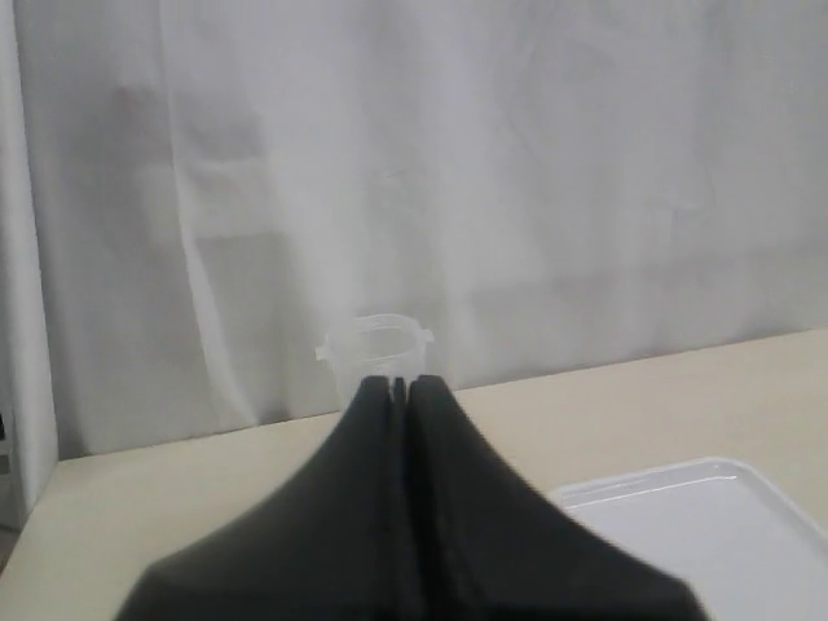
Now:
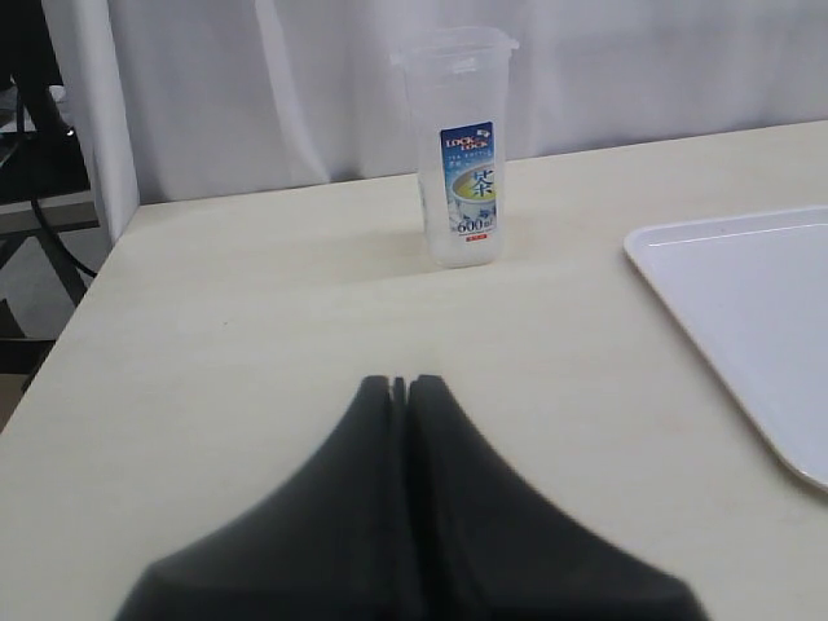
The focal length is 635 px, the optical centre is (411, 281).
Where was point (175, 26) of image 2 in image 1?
[108, 298]
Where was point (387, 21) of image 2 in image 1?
[314, 284]
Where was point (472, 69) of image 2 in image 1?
[392, 367]
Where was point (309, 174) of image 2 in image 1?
[238, 418]
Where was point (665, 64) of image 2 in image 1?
[565, 306]
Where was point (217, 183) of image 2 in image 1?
[143, 433]
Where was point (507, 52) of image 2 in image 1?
[422, 342]
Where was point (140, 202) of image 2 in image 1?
[58, 459]
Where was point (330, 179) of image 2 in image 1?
[259, 421]
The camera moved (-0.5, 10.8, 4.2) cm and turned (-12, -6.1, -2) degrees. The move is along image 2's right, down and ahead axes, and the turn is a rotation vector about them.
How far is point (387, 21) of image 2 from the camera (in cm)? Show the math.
Match in image 1: (314, 284)
Lens distortion: small
Without the rotation = (314, 284) rotated by (12, 6.1, 2) degrees = (384, 147)
Parallax in y = 147 - 21 = 126 px
Pixels from centre = 147 - 281 = -134 px
Depth = (focal length * move down - pixels from centre * move ahead) / parallax = (635 * 10.8 - (-134) * 4.2) / 126 = (6858 - (-562.8)) / 126 = 7420.8 / 126 = 58.9 cm
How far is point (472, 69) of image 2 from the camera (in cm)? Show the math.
Match in image 1: (392, 367)
Lens distortion: small
Without the rotation = (392, 367) rotated by (12, 6.1, 2) degrees = (459, 234)
Parallax in y = 234 - 69 = 165 px
Pixels from centre = 234 - 281 = -47 px
Depth = (focal length * move down - pixels from centre * move ahead) / parallax = (635 * 10.8 - (-47) * 4.2) / 165 = (6858 - (-197.4)) / 165 = 7055.4 / 165 = 42.8 cm
